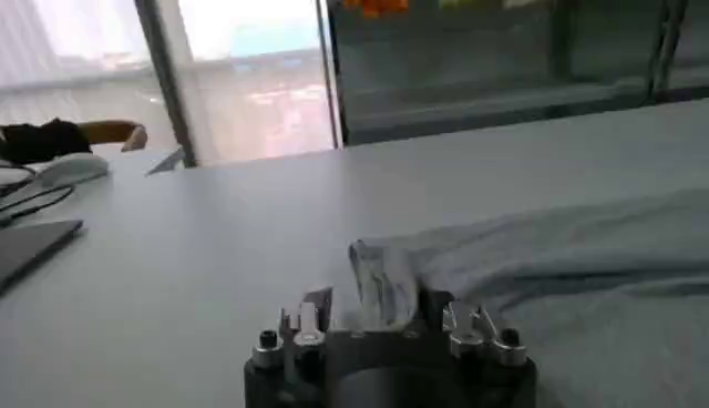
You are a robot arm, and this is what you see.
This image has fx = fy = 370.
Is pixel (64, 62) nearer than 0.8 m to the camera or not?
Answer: no
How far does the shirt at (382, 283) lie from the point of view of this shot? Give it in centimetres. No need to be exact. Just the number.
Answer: 23
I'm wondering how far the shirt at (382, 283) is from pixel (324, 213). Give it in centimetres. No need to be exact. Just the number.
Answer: 17
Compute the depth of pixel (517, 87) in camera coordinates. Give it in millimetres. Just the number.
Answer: 1317
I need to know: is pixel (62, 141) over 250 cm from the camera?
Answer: no
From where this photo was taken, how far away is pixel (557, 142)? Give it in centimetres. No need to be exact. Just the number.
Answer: 52
